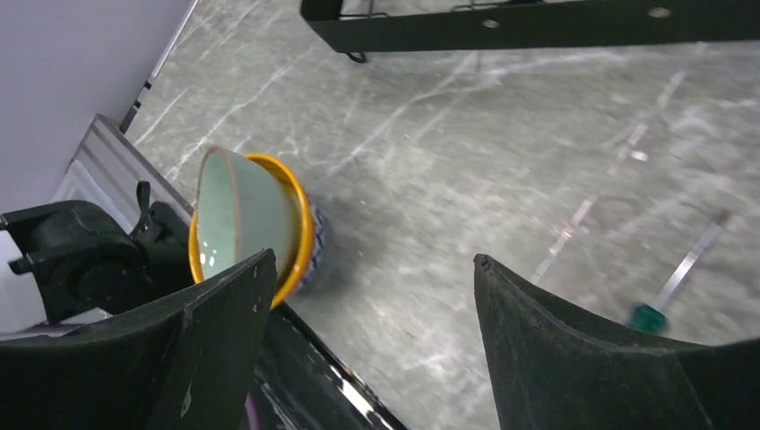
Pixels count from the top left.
Work out how far left or right the green-handled screwdriver is from the claw. Give it in centimeters. Positive means left.
-16.1
Along the approach vector, what's the offset from the TCP to the green-handled screwdriver? Give it in centimeters.
1.8
